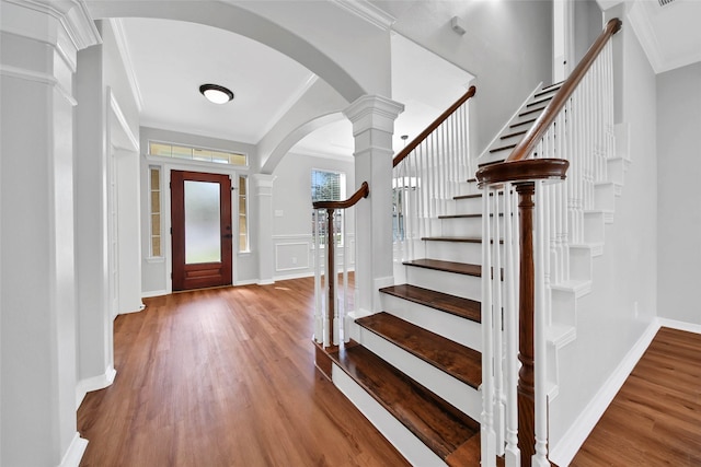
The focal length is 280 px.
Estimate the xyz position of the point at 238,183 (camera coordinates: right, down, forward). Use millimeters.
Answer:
(-1957, -878, 4812)

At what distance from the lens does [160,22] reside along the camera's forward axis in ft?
7.21

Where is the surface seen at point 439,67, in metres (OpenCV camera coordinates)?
(0.88, -1.65, 2.73)

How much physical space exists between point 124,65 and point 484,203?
345 cm

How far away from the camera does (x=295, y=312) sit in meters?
3.29

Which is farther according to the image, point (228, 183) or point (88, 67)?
point (228, 183)

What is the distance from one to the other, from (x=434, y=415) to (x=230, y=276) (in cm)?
431

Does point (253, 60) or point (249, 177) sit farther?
point (249, 177)

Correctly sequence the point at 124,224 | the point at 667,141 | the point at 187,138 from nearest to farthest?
the point at 667,141, the point at 124,224, the point at 187,138

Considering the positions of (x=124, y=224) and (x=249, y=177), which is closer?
(x=124, y=224)

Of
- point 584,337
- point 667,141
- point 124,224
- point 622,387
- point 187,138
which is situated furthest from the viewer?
point 187,138

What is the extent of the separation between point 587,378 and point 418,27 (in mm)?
2747

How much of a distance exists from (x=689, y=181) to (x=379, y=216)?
3.03 metres

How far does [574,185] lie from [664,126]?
2.38 m

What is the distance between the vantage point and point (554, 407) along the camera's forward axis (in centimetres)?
111

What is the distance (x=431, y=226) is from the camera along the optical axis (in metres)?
2.45

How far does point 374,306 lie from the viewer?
2029mm

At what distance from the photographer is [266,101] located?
352 cm

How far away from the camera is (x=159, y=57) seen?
2.63 m

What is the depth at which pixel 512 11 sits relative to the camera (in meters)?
3.29

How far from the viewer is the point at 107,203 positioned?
203 centimetres

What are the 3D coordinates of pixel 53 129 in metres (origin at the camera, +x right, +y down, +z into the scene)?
(-1.13, -0.39, 1.05)

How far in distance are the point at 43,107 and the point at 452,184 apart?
106 inches
